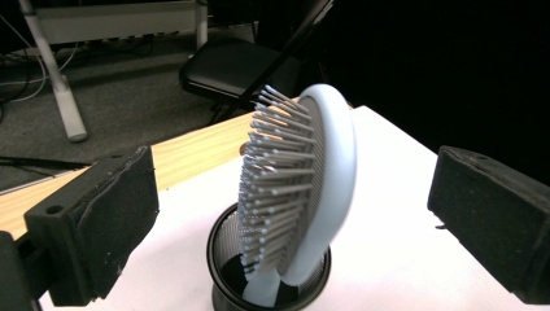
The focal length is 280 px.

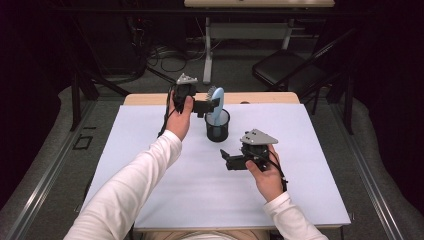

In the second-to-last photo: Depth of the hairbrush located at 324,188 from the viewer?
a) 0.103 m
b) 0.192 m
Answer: a) 0.103 m
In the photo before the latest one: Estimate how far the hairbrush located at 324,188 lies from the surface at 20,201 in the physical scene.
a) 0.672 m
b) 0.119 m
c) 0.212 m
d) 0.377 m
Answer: d) 0.377 m
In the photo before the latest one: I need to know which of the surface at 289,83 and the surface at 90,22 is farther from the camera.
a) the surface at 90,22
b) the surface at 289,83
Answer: a) the surface at 90,22
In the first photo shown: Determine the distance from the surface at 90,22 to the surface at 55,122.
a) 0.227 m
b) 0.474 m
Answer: b) 0.474 m
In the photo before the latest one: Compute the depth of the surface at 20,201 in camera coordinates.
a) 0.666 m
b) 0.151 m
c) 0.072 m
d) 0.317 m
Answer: d) 0.317 m
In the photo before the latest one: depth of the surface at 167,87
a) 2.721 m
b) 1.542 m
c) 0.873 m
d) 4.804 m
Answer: b) 1.542 m
